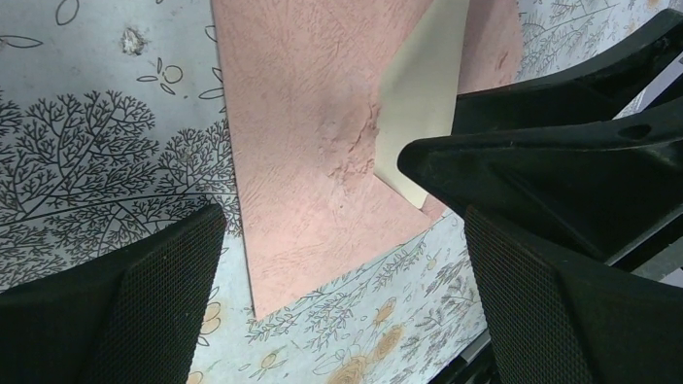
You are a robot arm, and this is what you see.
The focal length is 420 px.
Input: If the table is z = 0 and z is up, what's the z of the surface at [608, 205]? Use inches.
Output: 3.7
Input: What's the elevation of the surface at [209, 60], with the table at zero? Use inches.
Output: 0.0
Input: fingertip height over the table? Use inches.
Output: 1.2
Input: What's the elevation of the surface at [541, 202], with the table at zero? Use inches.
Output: 3.1
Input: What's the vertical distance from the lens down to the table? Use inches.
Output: 4.8
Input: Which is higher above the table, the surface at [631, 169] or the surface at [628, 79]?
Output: surface at [631, 169]
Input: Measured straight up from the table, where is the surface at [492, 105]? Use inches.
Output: 1.3
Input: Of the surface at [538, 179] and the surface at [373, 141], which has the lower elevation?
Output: surface at [373, 141]
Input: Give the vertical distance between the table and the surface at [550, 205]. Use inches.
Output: 3.2
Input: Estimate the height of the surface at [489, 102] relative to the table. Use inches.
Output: 1.2
